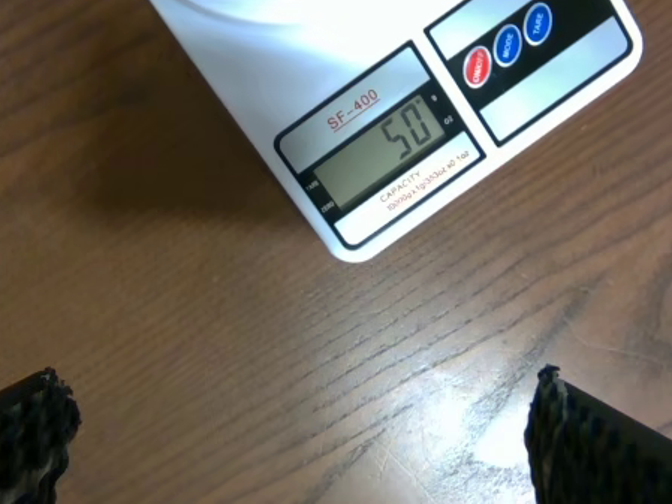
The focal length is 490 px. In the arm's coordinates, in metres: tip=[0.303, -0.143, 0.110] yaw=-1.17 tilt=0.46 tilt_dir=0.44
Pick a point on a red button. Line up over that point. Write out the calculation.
Red button: pixel (478, 62)
Where the gripper would land: (307, 312)
Error right in the image ≈ 0.067 m
Error up in the image ≈ 0.103 m
Image right, in the arm's axes = (cos(yaw), sin(yaw)) = (cos(-1.17), sin(-1.17)) = (0.390, -0.921)
Image up, in the arm's axes = (-sin(yaw), cos(yaw)) = (0.921, 0.390)
Move = error right × image right + error up × image up = 0.067 × (0.390, -0.921) + 0.103 × (0.921, 0.390) = (0.121, -0.022) m
Target = tip + move = (0.303, -0.143) + (0.121, -0.022) = (0.424, -0.165) m
Length of the move = √(0.121² + (-0.022)²) = 0.123 m
Lined up to begin with (within 0.02 m)? 0.123 ≥ 0.02, so no
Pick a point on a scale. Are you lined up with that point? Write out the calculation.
Scale: pixel (392, 75)
Where the gripper would land: (307, 312)
Error right in the image ≈ 0.032 m
Error up in the image ≈ 0.097 m
Image right, in the arm's axes = (cos(yaw), sin(yaw)) = (cos(-1.17), sin(-1.17)) = (0.390, -0.921)
Image up, in the arm's axes = (-sin(yaw), cos(yaw)) = (0.921, 0.390)
Move = error right × image right + error up × image up = 0.032 × (0.390, -0.921) + 0.097 × (0.921, 0.390) = (0.102, 0.008) m
Target = tip + move = (0.303, -0.143) + (0.102, 0.008) = (0.405, -0.135) m
Length of the move = √(0.102² + 0.008²) = 0.102 m
Lined up (within 0.02 m)? 0.102 ≥ 0.02, so no
